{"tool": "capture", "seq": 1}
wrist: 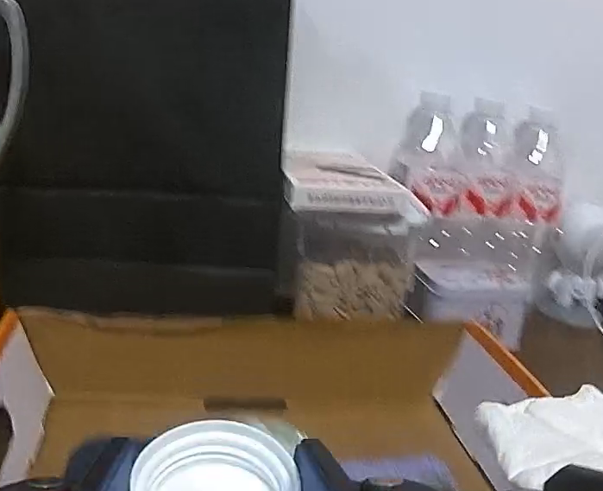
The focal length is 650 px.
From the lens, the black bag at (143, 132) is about 20.4 inches away.
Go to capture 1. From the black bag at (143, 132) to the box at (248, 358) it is 8.3 inches.
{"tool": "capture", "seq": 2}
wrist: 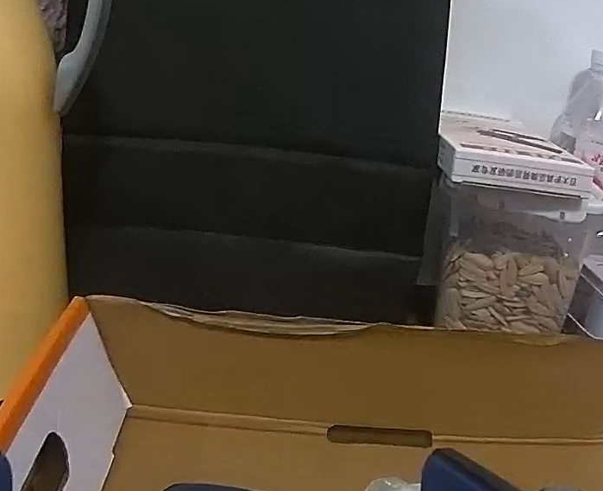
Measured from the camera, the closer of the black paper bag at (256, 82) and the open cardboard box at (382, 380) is the open cardboard box.
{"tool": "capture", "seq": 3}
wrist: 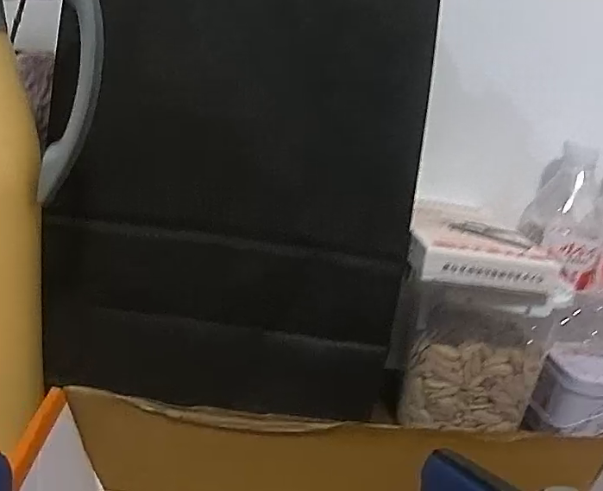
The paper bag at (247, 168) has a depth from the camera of 16.8 inches.
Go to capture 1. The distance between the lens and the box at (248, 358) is 17.3 inches.
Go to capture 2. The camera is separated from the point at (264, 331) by 12.6 inches.
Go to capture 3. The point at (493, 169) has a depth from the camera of 21.4 inches.
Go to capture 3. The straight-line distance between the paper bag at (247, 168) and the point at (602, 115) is 13.3 inches.
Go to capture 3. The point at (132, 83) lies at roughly 16.3 inches from the camera.
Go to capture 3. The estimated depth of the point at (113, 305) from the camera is 17.4 inches.
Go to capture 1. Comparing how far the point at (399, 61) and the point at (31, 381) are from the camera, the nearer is the point at (31, 381).
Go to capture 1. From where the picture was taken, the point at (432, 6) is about 24.9 inches away.
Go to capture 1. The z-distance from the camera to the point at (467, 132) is 26.0 inches.
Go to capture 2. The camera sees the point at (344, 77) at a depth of 16.0 inches.
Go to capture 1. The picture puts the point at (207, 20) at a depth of 19.6 inches.
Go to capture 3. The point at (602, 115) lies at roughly 21.0 inches from the camera.
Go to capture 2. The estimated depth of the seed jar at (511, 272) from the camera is 17.0 inches.
